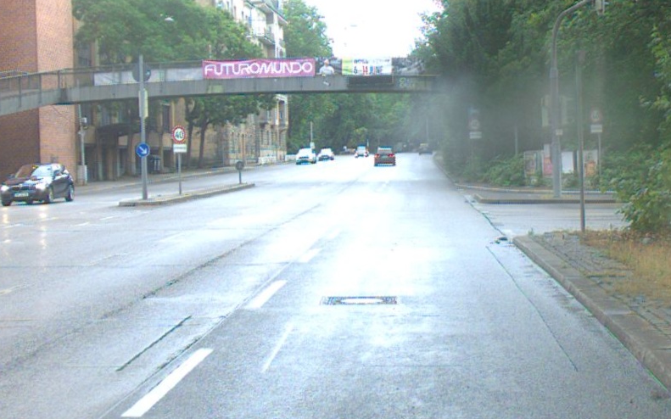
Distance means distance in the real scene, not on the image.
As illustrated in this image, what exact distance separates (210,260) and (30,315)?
22.4ft

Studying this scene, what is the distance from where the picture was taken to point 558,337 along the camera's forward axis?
11.3 meters

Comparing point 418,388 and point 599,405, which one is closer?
point 599,405

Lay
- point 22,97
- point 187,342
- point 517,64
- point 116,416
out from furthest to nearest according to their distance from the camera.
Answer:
1. point 22,97
2. point 517,64
3. point 187,342
4. point 116,416

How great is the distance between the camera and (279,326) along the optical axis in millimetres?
12574

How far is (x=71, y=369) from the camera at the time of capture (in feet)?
32.9

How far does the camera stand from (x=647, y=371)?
9536mm

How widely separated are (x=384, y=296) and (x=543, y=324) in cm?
302

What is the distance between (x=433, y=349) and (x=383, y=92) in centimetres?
6619

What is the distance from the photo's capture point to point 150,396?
8.80 metres

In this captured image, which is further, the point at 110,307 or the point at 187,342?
the point at 110,307

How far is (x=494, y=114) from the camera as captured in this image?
61.5 metres

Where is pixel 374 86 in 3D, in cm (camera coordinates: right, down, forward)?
(212, -638, 7463)

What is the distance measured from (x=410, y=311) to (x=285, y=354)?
276 cm

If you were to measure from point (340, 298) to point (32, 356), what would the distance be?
15.7ft

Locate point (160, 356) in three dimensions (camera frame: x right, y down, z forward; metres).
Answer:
(-1.33, 1.07, 10.68)

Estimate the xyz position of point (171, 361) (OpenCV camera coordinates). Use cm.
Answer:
(-124, 110, 1060)

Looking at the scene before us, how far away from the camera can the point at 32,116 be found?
258 feet

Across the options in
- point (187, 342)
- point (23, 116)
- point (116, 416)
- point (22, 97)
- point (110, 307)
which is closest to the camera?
point (116, 416)

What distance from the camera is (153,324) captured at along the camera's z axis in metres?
12.8

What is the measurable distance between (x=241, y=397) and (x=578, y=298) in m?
6.17

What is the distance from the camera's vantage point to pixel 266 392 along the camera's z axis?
29.9ft

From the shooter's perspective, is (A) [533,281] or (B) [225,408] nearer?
(B) [225,408]
